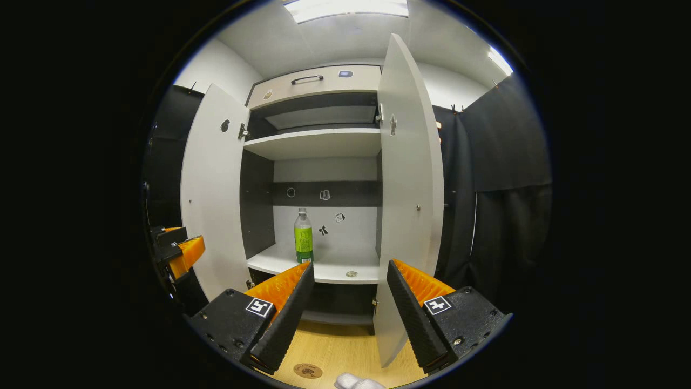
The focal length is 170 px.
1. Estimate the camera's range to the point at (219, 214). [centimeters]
37.3
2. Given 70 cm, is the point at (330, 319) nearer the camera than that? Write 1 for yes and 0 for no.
1
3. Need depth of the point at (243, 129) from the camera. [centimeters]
41.2
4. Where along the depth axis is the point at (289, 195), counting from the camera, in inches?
28.4
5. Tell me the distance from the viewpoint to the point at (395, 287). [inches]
4.5
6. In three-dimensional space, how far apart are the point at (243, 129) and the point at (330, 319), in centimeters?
85.4
